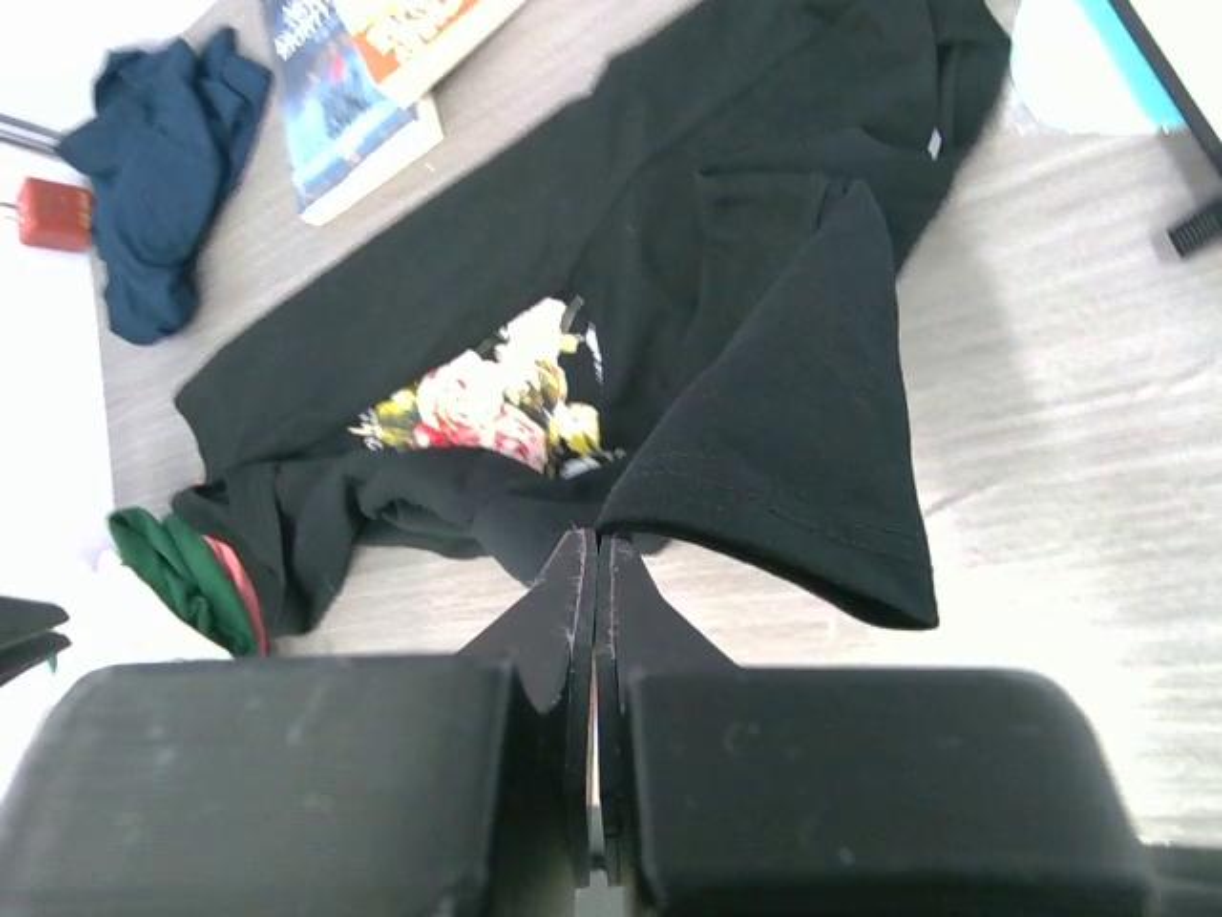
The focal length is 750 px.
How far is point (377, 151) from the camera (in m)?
0.527
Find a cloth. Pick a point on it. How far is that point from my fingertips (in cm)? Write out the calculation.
Where the fingertips would meet: pixel (599, 548), depth ≈ 14.9 cm
Cloth: pixel (163, 151), depth ≈ 62.2 cm
Forward = object depth − fingertip depth = 62.2 − 14.9 = 47.3 cm
Right of the fingertips ≈ -37.7 cm
Down from the fingertips ≈ -27.5 cm
Straight-line distance = √(forward² + right² + down²) = √(47.3² + (-37.7)² + (-27.5)²) = 66.4 cm
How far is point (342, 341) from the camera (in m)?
0.563
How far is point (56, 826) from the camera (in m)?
0.030
